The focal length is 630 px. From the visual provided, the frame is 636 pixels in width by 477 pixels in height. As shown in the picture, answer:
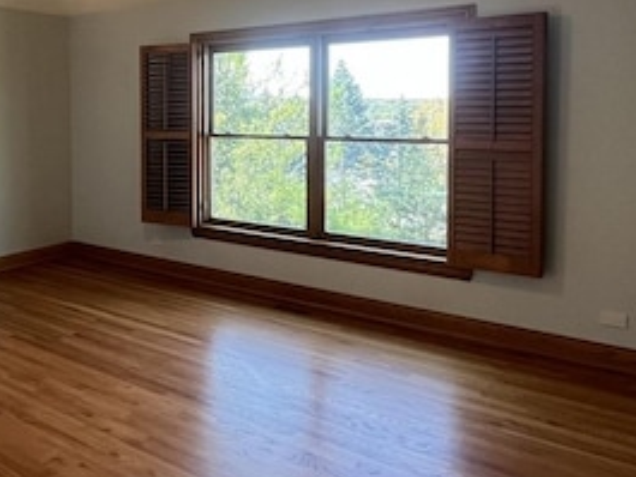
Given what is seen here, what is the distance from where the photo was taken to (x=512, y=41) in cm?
413

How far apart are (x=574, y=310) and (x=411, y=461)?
1737 mm

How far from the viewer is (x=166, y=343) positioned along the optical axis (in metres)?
4.16

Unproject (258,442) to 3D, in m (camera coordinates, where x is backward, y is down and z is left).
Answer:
(-3.11, 0.90, 0.31)

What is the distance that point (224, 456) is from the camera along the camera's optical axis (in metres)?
2.95

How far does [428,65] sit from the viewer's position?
456cm

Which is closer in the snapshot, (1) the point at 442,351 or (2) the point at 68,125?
(1) the point at 442,351

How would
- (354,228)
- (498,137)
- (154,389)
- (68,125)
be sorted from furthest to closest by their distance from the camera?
(68,125) → (354,228) → (498,137) → (154,389)

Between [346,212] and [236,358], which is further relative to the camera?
[346,212]

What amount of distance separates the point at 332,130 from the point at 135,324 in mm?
2061

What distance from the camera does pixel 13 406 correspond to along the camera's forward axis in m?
3.16

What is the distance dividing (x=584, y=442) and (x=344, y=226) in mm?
2121

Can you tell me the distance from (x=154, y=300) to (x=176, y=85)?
1860 millimetres

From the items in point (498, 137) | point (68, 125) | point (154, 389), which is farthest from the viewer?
point (68, 125)

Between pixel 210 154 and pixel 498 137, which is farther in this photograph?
pixel 210 154

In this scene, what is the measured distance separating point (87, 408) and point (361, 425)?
1345mm

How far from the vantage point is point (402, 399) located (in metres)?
3.70

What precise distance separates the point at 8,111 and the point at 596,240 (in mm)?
4678

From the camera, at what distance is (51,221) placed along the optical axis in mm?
6026

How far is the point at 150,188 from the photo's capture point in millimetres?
5580

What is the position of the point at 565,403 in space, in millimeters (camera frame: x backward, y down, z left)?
(-3829, 785, -1171)

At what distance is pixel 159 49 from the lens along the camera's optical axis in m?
5.29

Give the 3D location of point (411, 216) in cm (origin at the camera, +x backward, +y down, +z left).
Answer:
(-482, -19, -60)
